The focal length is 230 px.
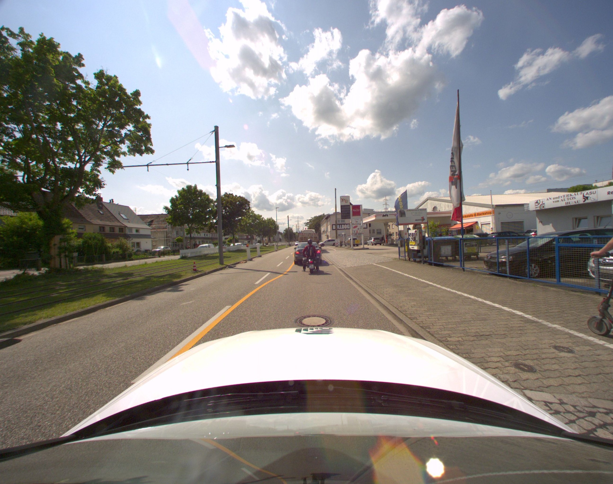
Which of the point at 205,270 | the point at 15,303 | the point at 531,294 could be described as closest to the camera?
the point at 531,294

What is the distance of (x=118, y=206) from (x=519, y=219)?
66.2 meters

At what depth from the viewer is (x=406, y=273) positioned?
914 centimetres

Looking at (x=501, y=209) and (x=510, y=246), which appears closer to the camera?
(x=510, y=246)

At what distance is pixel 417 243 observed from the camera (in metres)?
11.6

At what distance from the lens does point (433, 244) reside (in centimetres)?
1083

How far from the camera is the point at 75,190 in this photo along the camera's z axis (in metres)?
15.4

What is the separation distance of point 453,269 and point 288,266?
8.68m

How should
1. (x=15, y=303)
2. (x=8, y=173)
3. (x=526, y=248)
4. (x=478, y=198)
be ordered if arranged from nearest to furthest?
(x=526, y=248), (x=15, y=303), (x=8, y=173), (x=478, y=198)

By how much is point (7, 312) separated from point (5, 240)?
29.8 m

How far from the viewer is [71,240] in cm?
1484

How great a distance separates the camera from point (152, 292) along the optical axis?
26.7 ft

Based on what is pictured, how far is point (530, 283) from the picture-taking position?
6.05 meters

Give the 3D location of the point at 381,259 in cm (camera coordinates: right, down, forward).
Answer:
(480, 126, 1563)

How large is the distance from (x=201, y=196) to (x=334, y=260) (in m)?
22.8

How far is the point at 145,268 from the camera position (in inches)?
689

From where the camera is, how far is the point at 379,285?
7246 mm

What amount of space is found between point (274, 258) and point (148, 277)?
10.8 meters

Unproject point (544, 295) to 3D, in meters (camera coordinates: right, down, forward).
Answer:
(5.01, 1.16, 4.93)

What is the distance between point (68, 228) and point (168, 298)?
1424 centimetres

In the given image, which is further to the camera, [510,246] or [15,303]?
[15,303]

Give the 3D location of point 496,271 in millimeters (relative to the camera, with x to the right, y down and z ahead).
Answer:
(5820, 971, 7206)

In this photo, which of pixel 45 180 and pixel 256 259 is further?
pixel 256 259
